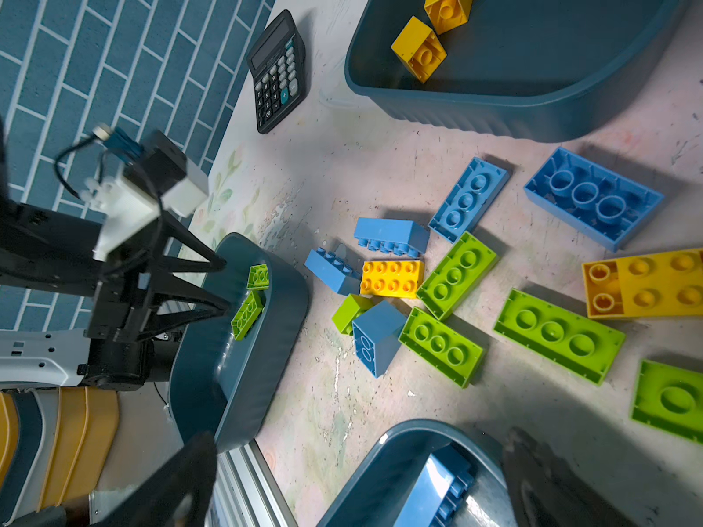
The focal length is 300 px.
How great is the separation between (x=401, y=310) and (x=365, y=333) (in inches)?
1.85

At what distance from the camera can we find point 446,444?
8.47 inches

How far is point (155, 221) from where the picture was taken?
0.233 metres

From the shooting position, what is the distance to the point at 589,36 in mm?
223

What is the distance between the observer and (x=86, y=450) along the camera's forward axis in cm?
65.3

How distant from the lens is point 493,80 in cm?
26.4

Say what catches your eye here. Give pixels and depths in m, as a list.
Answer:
- long yellow-orange brick (391,278): 0.278 m

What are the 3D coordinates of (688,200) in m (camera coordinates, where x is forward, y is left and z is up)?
(0.169, -0.192, 0.034)

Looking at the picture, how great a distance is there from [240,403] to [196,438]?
0.850 ft

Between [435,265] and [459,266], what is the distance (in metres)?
0.028

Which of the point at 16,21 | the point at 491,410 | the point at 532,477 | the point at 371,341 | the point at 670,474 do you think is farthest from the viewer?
the point at 16,21

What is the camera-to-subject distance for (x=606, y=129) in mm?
203

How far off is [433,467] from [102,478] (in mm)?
917

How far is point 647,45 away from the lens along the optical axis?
145 millimetres

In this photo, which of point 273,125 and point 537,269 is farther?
point 273,125

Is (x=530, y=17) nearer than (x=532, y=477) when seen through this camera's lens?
No

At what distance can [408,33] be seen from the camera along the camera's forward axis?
297mm

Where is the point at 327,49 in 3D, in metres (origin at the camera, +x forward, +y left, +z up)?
(0.465, 0.037, 0.305)
